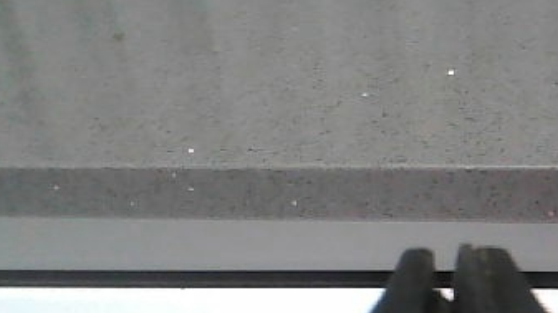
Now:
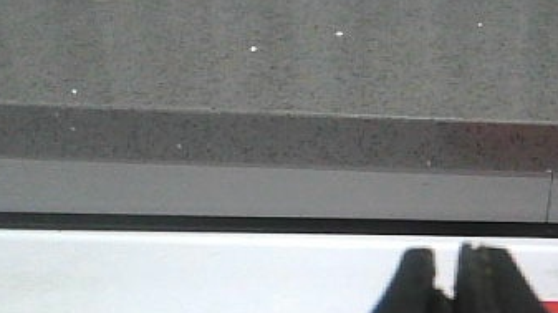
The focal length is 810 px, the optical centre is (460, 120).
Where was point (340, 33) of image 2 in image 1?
[451, 72]
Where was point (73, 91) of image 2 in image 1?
[190, 151]
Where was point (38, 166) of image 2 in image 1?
[159, 226]
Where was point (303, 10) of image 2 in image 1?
[413, 48]
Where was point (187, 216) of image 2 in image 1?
[305, 271]
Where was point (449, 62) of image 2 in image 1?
out of view
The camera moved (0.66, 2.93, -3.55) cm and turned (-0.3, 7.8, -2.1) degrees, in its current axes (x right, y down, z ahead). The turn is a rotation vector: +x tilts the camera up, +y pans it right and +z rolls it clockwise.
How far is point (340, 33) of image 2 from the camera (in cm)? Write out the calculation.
Match in image 1: (451, 72)
Lens distortion: small
Corrected for the turn = (451, 72) rotated by (0.3, -7.8, 2.1) degrees = (342, 65)
Shift in y = 65 - 33 = 32 px
Pixels from centre = 65 - 120 = -55 px
Depth = (focal length * move down - pixels from centre * move ahead) / shift = (810 * 2.93 - (-55) * (-3.55)) / 32 = (2373.3 - 195.25) / 32 = 2178.05 / 32 = 68.1 cm
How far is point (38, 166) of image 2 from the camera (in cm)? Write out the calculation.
Match in image 1: (159, 226)
Lens distortion: small
Corrected for the turn = (159, 226) rotated by (0.3, -7.8, 2.1) degrees = (22, 214)
Shift in y = 214 - 166 = 48 px
Pixels from centre = 214 - 120 = 94 px
Depth = (focal length * move down - pixels from centre * move ahead) / shift = (810 * 2.93 - 94 * (-3.55)) / 48 = (2373.3 - (-333.7)) / 48 = 2707 / 48 = 56.4 cm
